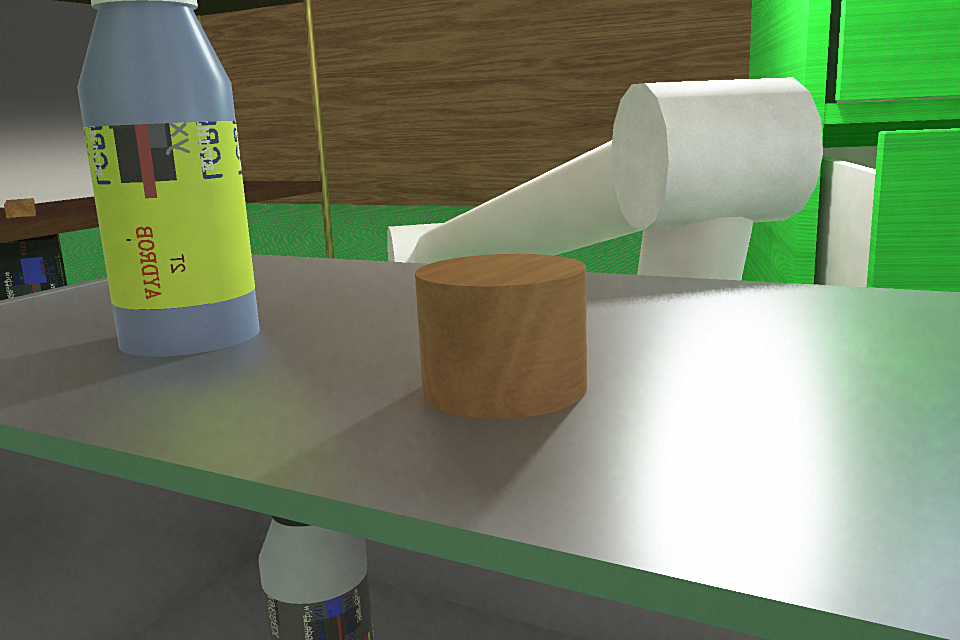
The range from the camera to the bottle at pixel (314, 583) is 31.9 centimeters.
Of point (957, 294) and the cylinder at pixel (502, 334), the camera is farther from point (957, 294).
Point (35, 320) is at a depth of 30.4 centimeters.
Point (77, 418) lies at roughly 19.7 centimeters from the camera.
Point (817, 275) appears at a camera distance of 59.3 centimeters.
